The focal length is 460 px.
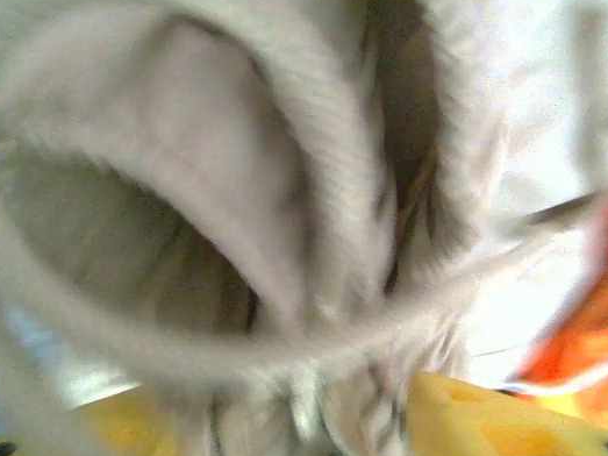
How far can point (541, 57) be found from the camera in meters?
0.22

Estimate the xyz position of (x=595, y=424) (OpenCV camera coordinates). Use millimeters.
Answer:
(189, 127, 291)

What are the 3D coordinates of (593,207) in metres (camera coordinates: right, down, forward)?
(0.183, -0.013, 0.283)

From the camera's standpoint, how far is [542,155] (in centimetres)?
24.4

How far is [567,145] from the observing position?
0.25 metres

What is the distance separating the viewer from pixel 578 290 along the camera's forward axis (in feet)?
0.93

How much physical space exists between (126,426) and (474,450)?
52mm

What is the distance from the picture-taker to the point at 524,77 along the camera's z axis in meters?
0.21

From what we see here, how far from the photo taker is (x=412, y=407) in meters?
0.09

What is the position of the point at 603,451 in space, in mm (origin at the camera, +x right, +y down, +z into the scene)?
(41, 30, 61)

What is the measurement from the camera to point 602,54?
0.24 meters

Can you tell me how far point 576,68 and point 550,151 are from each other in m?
0.04

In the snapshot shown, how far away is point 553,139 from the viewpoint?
0.807 feet

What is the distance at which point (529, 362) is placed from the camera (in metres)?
0.29

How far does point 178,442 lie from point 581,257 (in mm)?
284
